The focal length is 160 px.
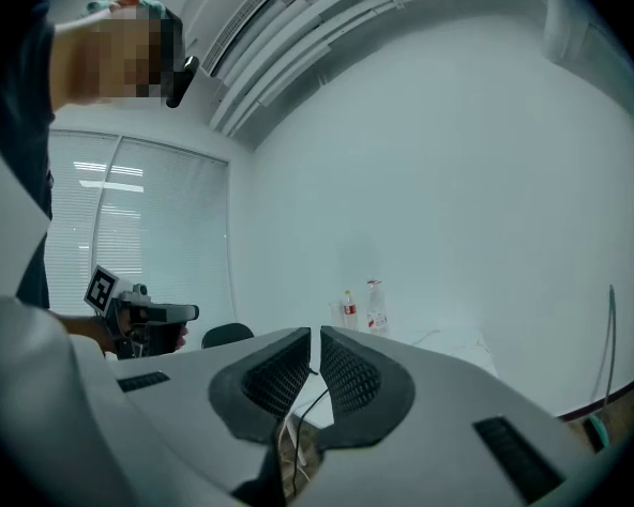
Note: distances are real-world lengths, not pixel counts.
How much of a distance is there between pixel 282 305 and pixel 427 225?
1145 mm

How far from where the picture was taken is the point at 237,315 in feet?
4.354

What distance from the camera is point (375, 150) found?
78.2 cm

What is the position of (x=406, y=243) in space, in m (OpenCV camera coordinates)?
(0.423, -0.046, 0.705)

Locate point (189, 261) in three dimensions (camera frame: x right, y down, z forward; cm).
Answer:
(-105.1, 7.3, 113.0)

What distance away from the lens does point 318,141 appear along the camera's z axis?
3.421 ft

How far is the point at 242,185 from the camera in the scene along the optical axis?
155.9cm

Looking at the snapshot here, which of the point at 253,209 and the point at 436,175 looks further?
the point at 253,209

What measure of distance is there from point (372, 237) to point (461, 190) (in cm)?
48.0

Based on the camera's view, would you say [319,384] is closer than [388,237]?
Yes

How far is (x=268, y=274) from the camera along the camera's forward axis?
4.581ft

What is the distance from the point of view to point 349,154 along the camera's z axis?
2.909 feet

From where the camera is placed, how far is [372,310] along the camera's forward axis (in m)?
0.735

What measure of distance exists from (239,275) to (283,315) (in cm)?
55.4

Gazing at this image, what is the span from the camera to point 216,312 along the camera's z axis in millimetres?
1218

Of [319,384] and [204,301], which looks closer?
[319,384]

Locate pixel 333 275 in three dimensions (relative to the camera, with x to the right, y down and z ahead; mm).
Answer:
(100, 133, 969)

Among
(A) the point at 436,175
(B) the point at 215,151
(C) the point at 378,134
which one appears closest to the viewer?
(A) the point at 436,175

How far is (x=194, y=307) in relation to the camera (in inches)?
8.31

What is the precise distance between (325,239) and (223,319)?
1117mm

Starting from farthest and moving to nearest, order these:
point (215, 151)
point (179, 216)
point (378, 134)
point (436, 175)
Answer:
point (215, 151), point (179, 216), point (378, 134), point (436, 175)

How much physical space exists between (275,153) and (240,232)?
2.767 ft

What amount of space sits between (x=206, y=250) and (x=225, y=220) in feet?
1.138
